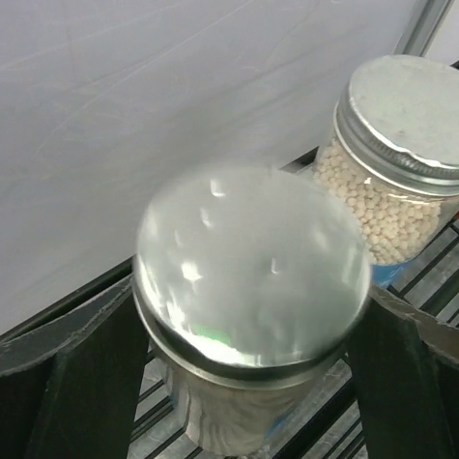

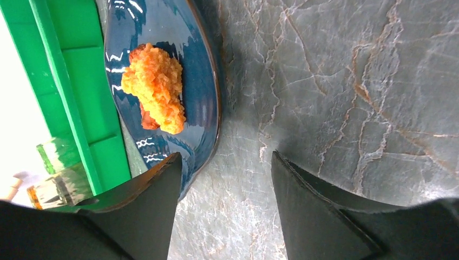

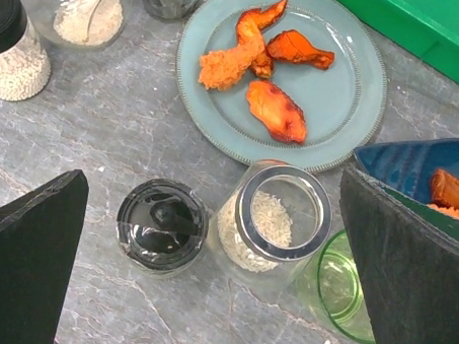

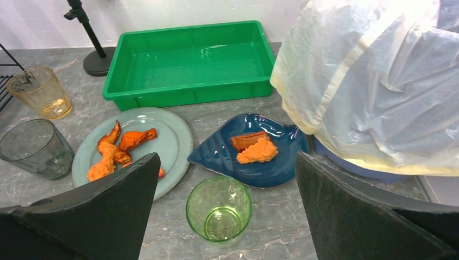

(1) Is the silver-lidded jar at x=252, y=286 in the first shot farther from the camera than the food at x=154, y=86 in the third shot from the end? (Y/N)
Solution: N
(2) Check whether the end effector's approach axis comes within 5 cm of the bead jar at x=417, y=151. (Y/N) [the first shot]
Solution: N
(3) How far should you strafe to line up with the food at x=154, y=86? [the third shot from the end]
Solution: Left by 4.8 cm
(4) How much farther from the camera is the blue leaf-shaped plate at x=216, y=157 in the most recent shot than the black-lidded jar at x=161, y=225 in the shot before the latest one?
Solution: 13.7 cm
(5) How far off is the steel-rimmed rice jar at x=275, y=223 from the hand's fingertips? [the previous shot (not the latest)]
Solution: Around 17.2 cm
